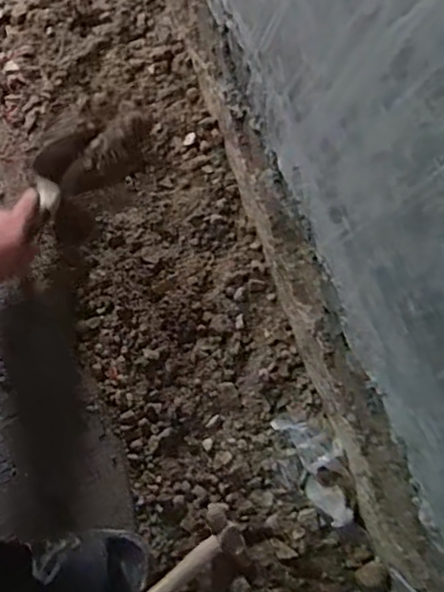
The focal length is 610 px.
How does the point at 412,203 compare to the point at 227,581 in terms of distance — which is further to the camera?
the point at 227,581

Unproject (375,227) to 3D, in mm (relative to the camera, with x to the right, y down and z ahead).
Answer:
(129, -59, 552)

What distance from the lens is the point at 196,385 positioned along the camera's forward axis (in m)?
0.776

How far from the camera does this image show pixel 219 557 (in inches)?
29.03

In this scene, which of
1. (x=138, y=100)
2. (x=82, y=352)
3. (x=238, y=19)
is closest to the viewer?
(x=238, y=19)

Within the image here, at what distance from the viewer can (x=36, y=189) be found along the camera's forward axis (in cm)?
73.5

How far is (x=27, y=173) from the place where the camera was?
77.6 centimetres

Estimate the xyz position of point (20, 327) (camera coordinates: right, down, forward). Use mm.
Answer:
(-257, 39, 741)

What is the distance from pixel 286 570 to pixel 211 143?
1.794 ft

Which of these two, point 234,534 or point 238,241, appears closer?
point 234,534

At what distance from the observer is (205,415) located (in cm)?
77.2

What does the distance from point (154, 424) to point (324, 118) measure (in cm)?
40.9

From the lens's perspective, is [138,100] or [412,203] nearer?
[412,203]

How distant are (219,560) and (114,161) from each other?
1.702ft

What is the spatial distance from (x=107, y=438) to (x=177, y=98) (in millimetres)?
465

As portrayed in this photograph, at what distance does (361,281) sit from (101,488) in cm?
38.5

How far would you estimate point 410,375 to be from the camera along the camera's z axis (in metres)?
0.580

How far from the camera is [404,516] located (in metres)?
0.693

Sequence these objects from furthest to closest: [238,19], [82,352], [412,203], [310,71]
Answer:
[82,352]
[238,19]
[310,71]
[412,203]

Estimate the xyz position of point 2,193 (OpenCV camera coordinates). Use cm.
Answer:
(-28.9, -13.5, 76.5)

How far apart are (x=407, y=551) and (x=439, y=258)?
382 mm

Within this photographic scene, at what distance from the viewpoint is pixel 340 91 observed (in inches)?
20.85

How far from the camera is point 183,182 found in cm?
82.2
